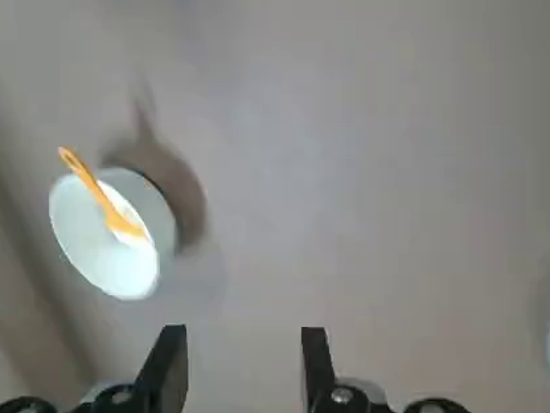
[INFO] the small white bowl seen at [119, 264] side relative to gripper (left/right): Left.
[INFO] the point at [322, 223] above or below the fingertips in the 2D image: Above.
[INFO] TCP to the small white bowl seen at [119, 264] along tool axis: 314 mm.
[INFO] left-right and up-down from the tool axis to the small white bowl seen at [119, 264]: Left 135 mm, down 69 mm.
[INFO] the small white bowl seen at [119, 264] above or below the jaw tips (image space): Above.
